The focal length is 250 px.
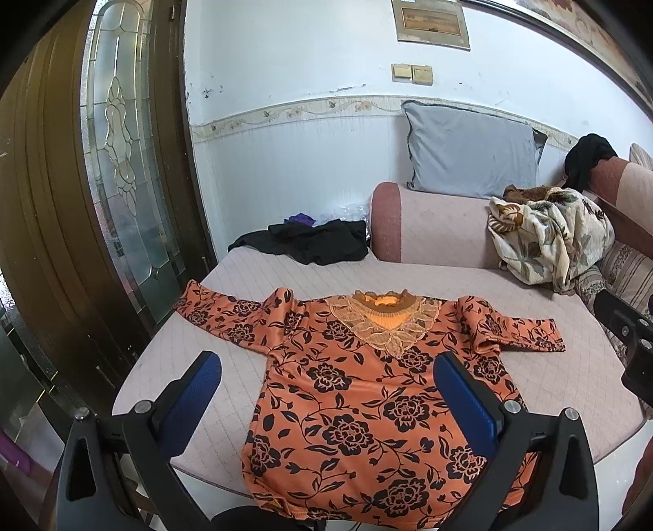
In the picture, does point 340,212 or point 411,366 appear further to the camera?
point 340,212

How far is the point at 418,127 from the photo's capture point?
74.5cm

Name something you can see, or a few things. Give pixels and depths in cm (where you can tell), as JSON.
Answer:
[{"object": "sofa seat", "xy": [571, 380]}, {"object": "orange floral blouse", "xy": [367, 392], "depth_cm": 39.1}]

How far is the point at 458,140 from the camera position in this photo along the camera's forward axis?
0.72 m

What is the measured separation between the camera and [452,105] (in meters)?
0.71

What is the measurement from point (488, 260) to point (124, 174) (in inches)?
55.55

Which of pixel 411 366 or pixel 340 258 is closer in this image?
pixel 411 366

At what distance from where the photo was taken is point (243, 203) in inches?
46.67

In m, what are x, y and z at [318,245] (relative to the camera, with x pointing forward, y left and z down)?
(0.824, 0.025, -0.116)

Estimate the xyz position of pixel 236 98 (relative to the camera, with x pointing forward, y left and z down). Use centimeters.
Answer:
(87.4, 41.2, -84.5)

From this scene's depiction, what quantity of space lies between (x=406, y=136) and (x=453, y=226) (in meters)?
0.43

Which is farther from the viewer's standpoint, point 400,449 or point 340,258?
point 340,258

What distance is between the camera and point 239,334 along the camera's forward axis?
0.55 meters

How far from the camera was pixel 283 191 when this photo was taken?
1107 millimetres

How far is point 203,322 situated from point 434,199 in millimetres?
830

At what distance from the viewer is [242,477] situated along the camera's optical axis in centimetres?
29.1

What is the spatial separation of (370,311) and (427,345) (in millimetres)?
156

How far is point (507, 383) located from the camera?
1.121 ft
